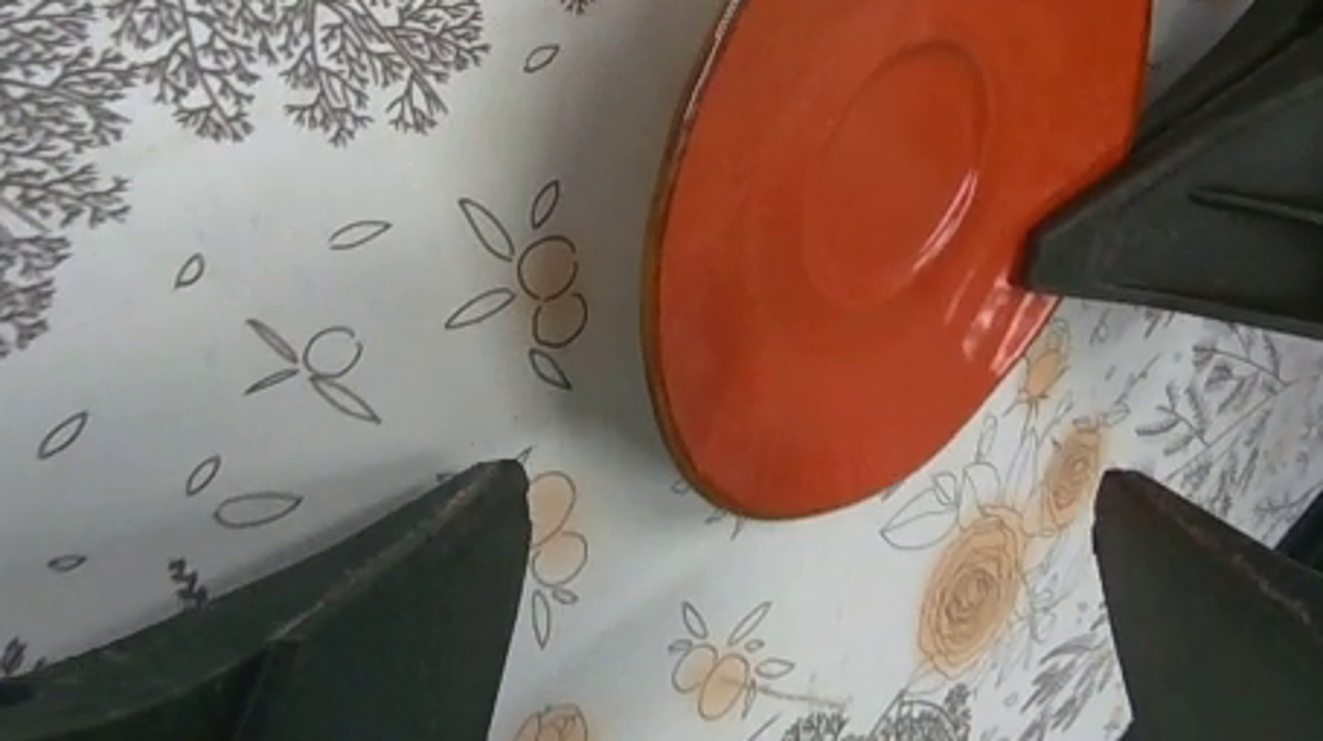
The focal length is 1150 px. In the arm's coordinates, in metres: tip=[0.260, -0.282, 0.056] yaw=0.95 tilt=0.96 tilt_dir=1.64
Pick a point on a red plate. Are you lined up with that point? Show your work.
Red plate: pixel (923, 68)
Spot straight below the gripper: (706, 452)
Offset right in the image ≈ 0.046 m
Offset up in the image ≈ 0.051 m
Image right, in the arm's axes = (cos(yaw), sin(yaw)) = (cos(0.95), sin(0.95)) = (0.582, 0.813)
Image up, in the arm's axes = (-sin(yaw), cos(yaw)) = (-0.813, 0.582)
Move = offset right × image right + offset up × image up = 0.046 × (0.582, 0.813) + 0.051 × (-0.813, 0.582) = (-0.015, 0.067) m
Goal = tip + move = (0.260, -0.282) + (-0.015, 0.067) = (0.245, -0.215) m
Distance to move = √((-0.015)² + 0.067²) = 0.069 m
Lined up (within 0.02 m)? 0.069 ≥ 0.02, so no
